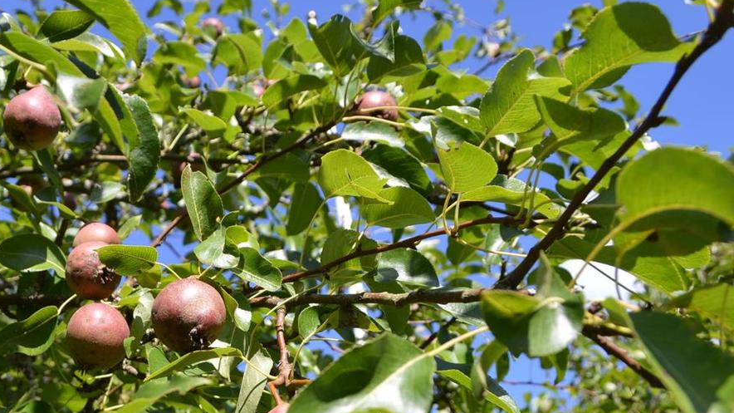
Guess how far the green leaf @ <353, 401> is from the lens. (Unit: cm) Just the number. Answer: 46.1
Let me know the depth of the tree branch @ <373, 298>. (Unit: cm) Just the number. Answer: 60.3
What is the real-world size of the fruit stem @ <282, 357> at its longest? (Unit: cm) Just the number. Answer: 5.5
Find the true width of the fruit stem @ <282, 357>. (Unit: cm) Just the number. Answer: 0.5
